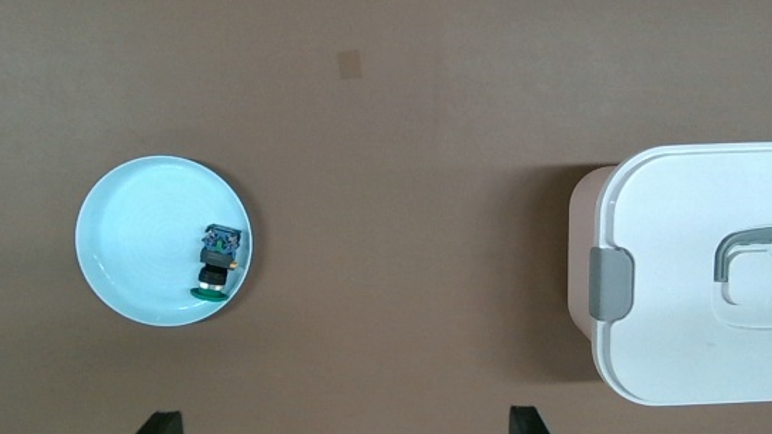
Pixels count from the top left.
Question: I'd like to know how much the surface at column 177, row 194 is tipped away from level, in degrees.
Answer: 2 deg.

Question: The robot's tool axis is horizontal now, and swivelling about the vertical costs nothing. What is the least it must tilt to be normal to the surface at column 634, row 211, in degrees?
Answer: 88 deg.

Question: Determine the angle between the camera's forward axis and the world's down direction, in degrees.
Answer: 8 deg.

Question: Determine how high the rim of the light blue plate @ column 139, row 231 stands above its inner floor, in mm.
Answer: 16 mm.

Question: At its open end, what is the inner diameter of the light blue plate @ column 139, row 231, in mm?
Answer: 176 mm.

